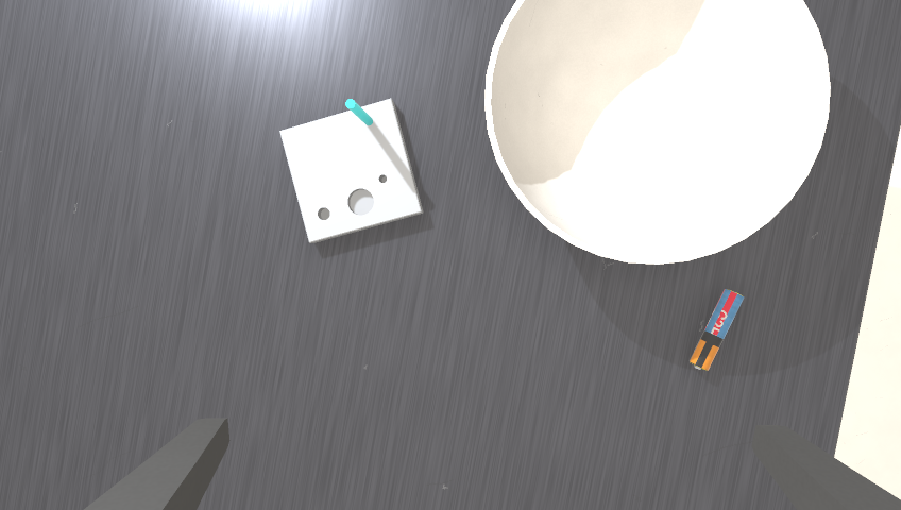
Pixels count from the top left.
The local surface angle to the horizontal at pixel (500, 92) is 69 degrees.
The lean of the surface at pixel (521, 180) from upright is 21 degrees.
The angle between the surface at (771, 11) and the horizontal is 69 degrees.
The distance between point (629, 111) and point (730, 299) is 11 centimeters.
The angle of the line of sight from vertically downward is 5 degrees.
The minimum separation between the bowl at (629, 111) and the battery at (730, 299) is 4 centimeters.
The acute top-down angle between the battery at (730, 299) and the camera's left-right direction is 65 degrees.
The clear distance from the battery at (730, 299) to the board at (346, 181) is 17 centimeters.
